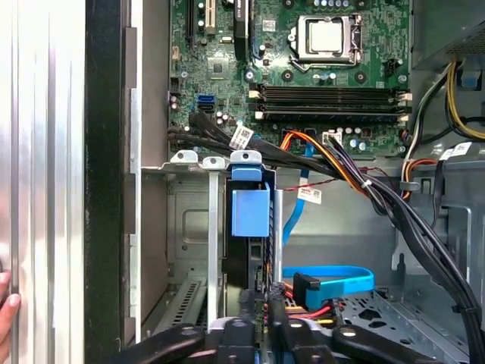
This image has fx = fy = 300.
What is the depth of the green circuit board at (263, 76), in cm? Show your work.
Actual size ≈ 24.0 cm
Edge pixels: (171, 76), (406, 78)
Apparent size = √((406 − 171)² + (78 − 76)²) = 235 px
Distance from the camera = focal length × actual size ÷ apparent size = 300 × 24.0 ÷ 235 = 30.6 cm
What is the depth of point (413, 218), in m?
0.234
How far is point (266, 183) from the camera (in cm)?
17.8
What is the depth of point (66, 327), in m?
0.330
